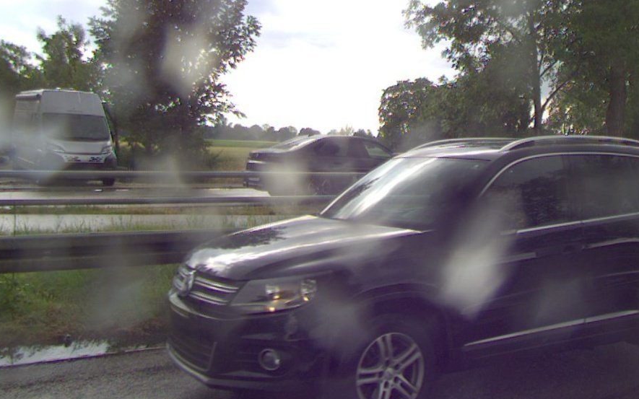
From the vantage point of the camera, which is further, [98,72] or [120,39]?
[98,72]

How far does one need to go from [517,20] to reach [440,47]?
13.3 ft

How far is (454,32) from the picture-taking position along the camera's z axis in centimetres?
2861

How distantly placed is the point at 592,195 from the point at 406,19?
26443 millimetres

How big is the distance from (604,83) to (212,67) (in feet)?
65.3

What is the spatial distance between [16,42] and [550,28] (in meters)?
23.7

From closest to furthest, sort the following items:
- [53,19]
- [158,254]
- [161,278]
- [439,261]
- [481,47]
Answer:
[439,261] < [158,254] < [161,278] < [481,47] < [53,19]

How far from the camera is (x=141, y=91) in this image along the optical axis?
110 feet

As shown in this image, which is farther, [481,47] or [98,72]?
[98,72]

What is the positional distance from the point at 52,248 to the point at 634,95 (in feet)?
112

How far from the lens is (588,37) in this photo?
98.7 ft

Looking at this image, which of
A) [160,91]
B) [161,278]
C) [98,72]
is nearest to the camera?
[161,278]

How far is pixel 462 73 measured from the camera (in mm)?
29142

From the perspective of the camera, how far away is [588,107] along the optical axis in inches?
1427

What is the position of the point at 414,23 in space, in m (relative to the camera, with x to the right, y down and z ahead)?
(4.19, -7.46, 30.73)

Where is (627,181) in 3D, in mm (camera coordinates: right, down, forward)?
(2360, -134, 5322)

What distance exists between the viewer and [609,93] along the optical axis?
35084 millimetres

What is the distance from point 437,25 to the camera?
96.2 feet

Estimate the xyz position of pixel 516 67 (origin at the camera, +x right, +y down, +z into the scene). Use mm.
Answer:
(7870, -5069, 27786)

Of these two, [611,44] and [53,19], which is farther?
[53,19]

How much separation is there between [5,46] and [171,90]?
7.36 m

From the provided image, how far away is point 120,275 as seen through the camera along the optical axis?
7.93 meters

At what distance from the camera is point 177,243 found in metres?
6.97
